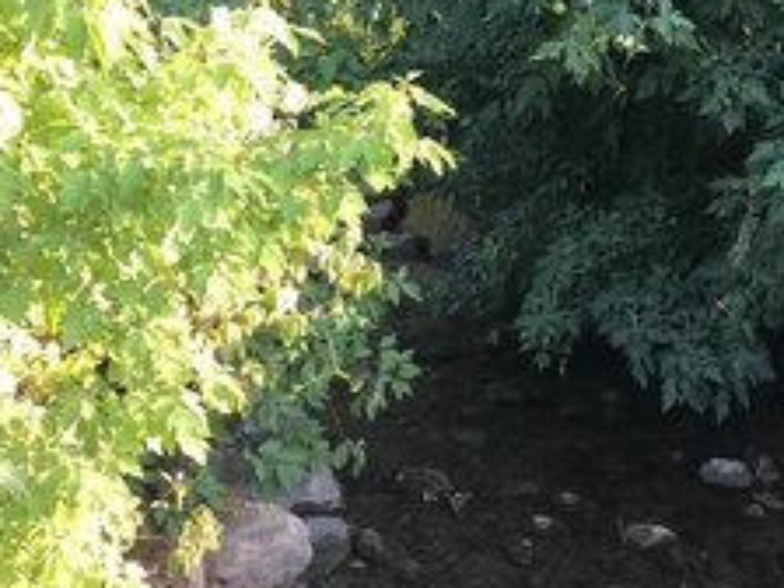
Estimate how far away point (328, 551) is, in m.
6.156
